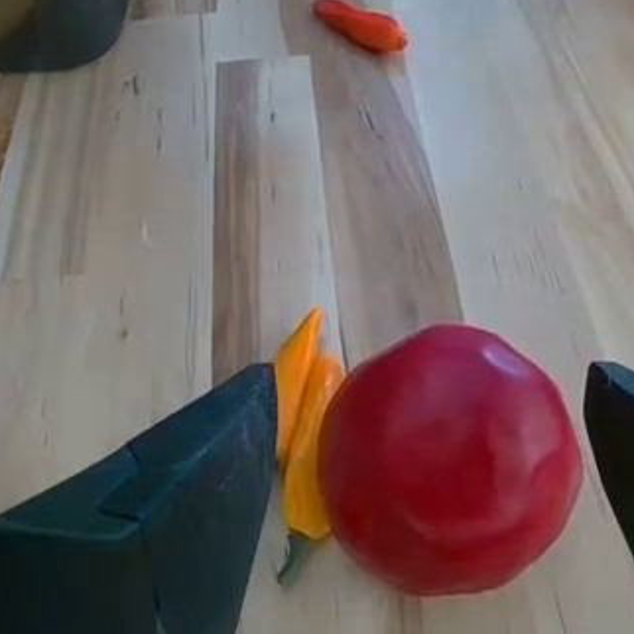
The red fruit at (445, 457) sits 38 mm from the gripper's fingertips.
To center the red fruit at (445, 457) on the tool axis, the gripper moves 3 mm to the right and 30 mm down.
